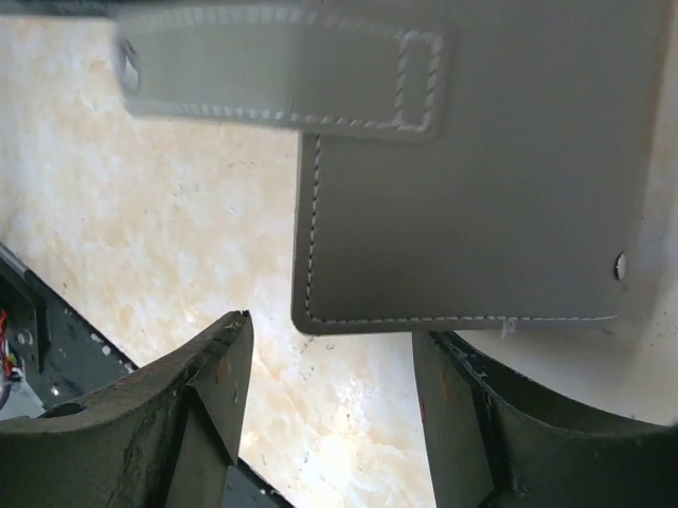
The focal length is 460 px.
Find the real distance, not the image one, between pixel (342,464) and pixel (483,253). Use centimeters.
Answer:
13.5 cm
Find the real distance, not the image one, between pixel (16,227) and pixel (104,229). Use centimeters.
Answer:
16.6 cm
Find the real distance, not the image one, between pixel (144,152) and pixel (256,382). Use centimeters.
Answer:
13.7 cm
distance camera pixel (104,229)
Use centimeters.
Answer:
29.3 cm
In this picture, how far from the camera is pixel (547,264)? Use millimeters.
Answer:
106 mm
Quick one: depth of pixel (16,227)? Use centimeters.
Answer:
39.6 cm
